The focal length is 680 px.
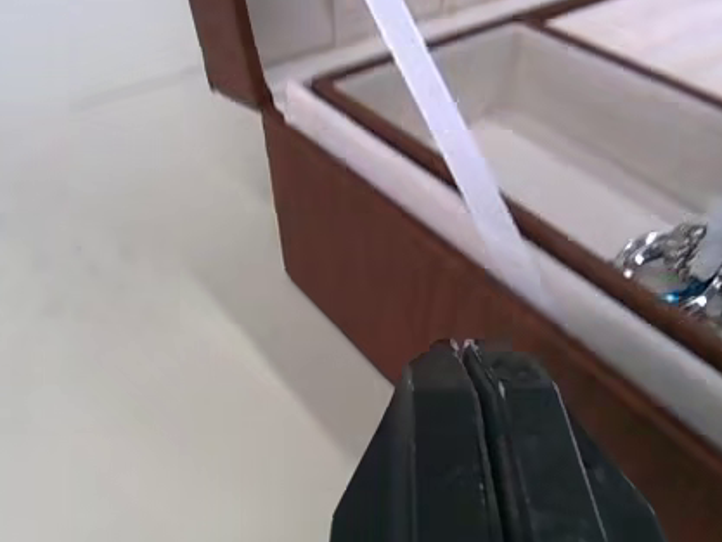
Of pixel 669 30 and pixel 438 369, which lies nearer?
pixel 438 369

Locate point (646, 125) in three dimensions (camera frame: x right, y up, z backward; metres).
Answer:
(0.067, 0.034, -0.158)

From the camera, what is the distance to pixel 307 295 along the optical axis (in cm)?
18.2

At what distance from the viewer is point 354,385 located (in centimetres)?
16.2

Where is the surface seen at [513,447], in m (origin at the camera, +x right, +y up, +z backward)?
(0.015, -0.017, -0.066)

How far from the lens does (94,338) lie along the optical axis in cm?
17.9

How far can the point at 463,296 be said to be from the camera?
12.0cm

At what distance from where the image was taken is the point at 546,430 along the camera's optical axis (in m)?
0.069

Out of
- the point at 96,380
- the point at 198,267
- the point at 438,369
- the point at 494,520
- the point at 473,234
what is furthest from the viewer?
the point at 198,267

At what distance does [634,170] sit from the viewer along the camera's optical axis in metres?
0.165

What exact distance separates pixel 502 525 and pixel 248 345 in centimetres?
12.1

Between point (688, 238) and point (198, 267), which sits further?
point (198, 267)

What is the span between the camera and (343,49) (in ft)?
0.621

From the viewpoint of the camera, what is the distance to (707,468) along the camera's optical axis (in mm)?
87

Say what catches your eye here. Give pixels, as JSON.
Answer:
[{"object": "white ribbon stay", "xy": [411, 63]}]

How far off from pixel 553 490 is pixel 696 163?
115mm

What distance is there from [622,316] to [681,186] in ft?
0.248

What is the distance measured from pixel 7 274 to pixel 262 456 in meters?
0.103
